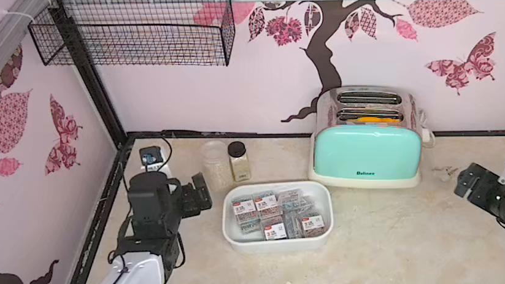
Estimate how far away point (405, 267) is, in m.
0.981
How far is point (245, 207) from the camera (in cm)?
102.2
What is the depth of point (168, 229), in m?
0.714
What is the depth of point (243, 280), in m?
0.961
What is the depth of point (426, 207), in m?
1.078
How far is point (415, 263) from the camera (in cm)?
98.9
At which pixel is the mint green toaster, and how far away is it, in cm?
(368, 136), 99.5 cm
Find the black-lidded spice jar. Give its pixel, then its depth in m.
(240, 171), 1.098 m
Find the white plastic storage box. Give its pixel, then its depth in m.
(273, 216), 1.014 m
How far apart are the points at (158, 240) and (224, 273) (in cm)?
34.3
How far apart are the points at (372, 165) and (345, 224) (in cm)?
15.7
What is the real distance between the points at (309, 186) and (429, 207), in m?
0.296
